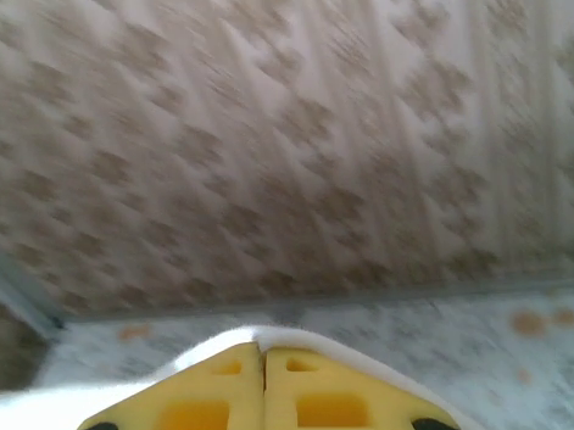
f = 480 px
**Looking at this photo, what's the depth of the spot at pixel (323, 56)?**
Somewhere near 46.9 centimetres.

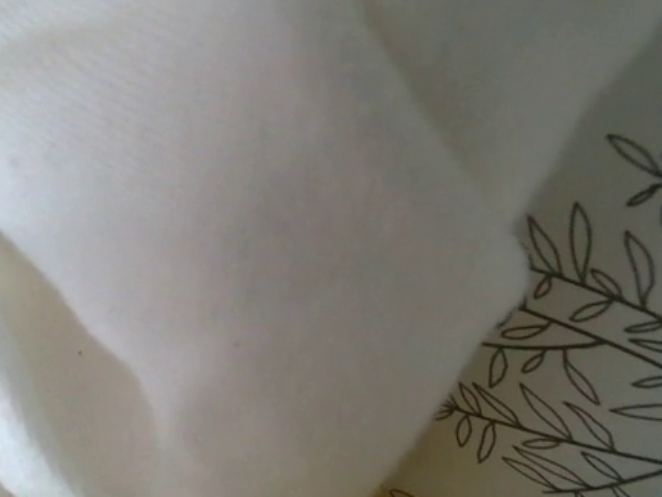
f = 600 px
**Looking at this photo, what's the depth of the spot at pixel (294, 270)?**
Somewhere near 6.9 centimetres.

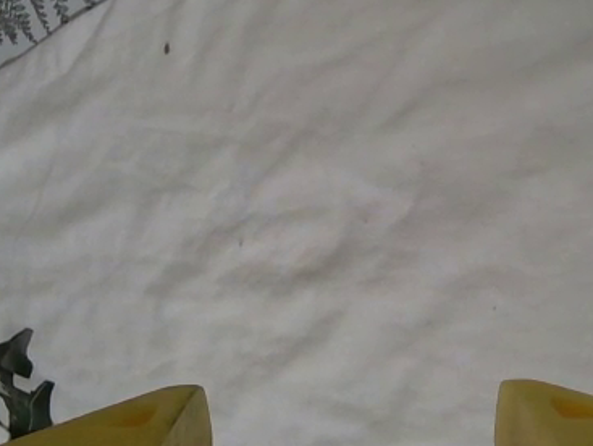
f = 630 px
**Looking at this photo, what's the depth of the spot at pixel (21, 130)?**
Somewhere near 30.6 centimetres.

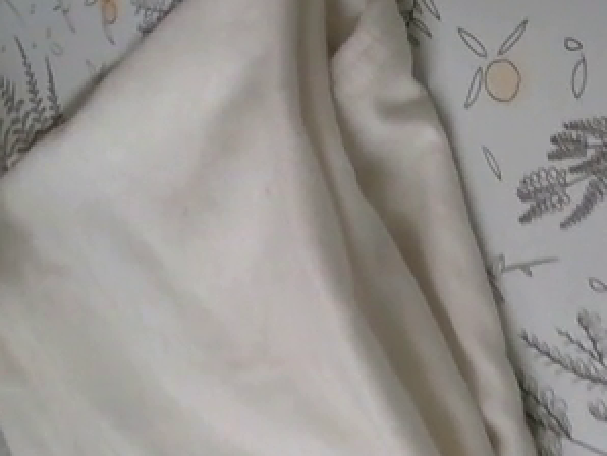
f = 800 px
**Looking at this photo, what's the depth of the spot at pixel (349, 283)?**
Somewhere near 18.3 centimetres.

